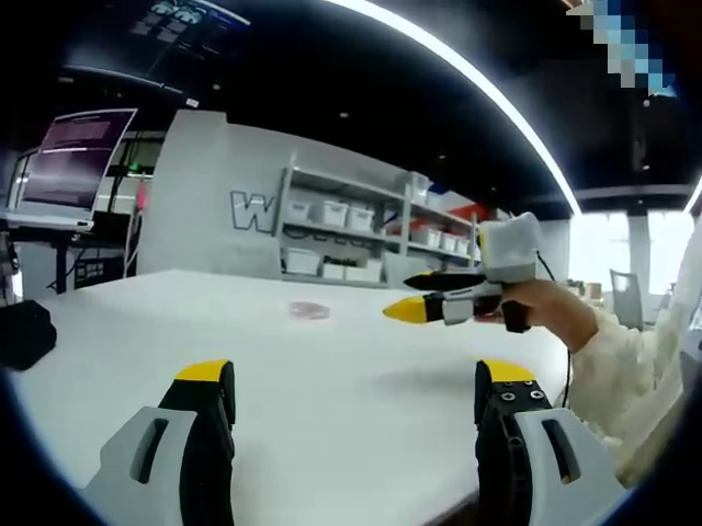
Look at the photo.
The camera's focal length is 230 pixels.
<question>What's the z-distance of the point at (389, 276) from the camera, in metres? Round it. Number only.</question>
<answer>1.64</answer>
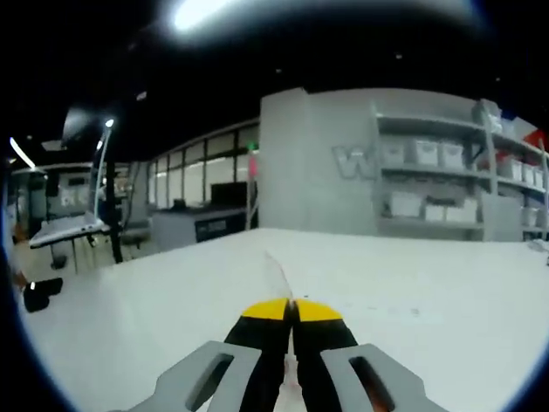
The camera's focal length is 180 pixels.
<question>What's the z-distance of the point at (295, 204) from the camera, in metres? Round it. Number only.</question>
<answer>2.51</answer>
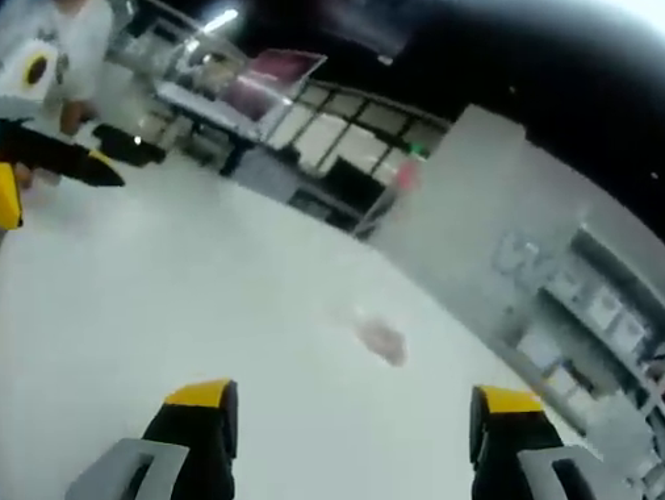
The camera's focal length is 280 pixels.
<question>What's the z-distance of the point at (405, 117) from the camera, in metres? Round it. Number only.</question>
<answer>3.70</answer>
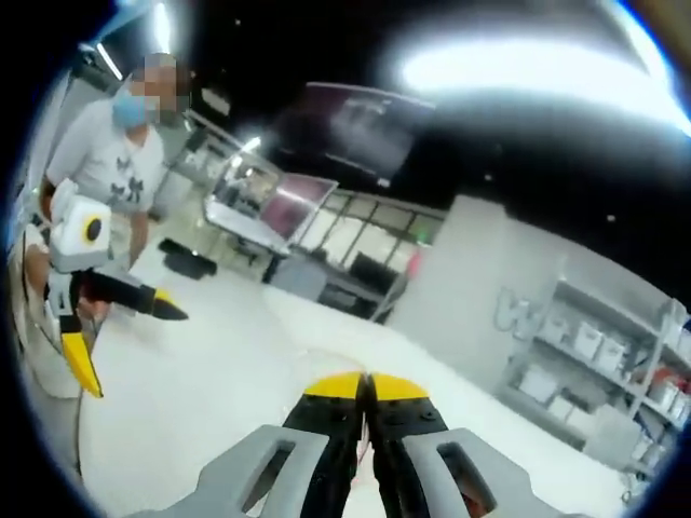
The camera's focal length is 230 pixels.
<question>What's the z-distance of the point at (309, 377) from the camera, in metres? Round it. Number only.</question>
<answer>0.35</answer>
